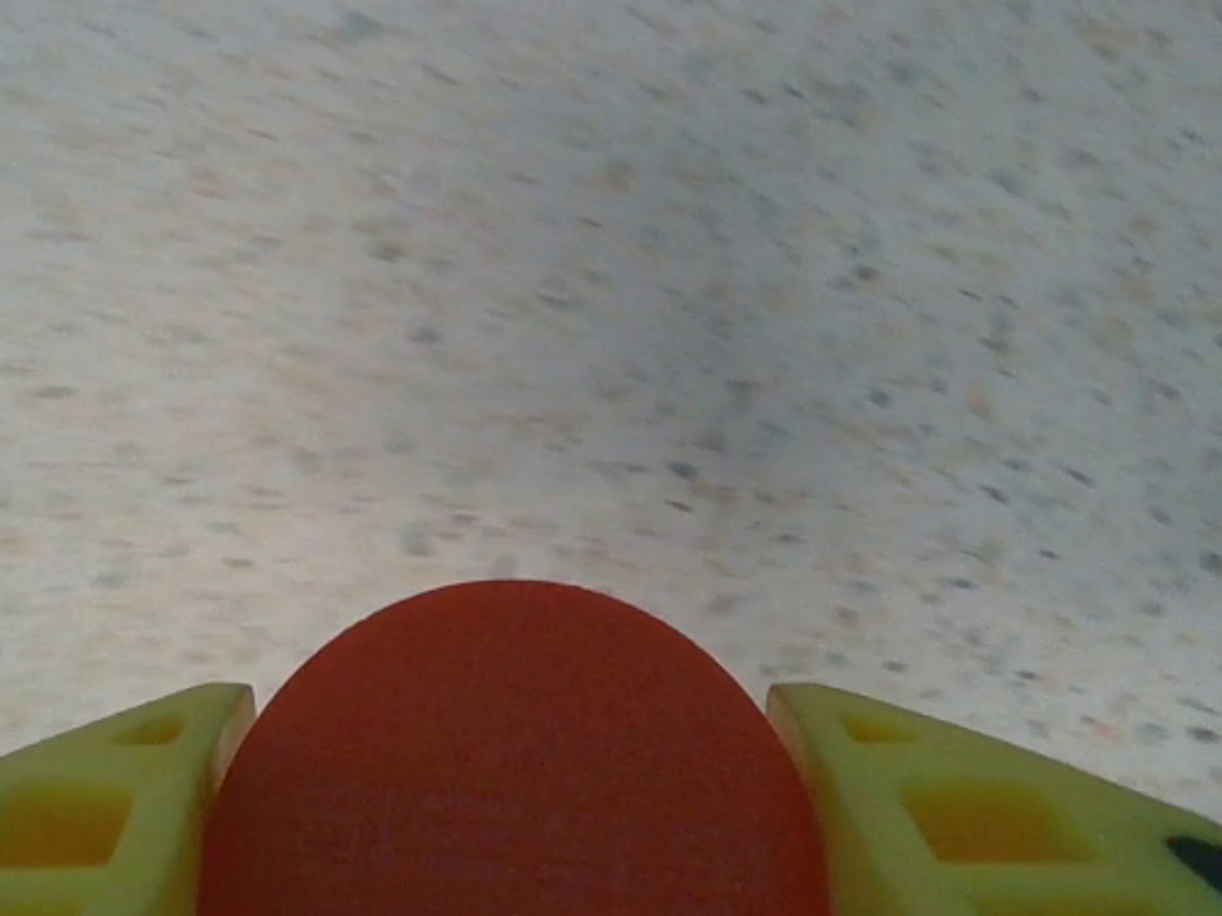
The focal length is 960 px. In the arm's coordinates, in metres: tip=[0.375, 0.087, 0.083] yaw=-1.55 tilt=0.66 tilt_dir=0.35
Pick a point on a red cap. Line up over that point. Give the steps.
Red cap: pixel (505, 767)
Going straight down, the gripper lands at: (517, 740)
Offset right in the picture ~ 0.003 m
Offset up in the picture ~ 0.001 m
Picture right, in the arm's axes = (cos(yaw), sin(yaw)) = (cos(-1.55), sin(-1.55)) = (0.021, -1.000)
Picture up, in the arm's axes = (-sin(yaw), cos(yaw)) = (1.000, 0.021)
Move = offset right * picture right + offset up * picture up = 0.003 * (0.021, -1.000) + 0.001 * (1.000, 0.021) = (0.001, -0.003) m
Goal = tip + move = (0.375, 0.087) + (0.001, -0.003) = (0.376, 0.084) m
Distance to move = sqrt(0.001**2 + (-0.003)**2) = 0.003 m
Lined up to begin with (within 0.02 m)? 0.003 < 0.02, so yes
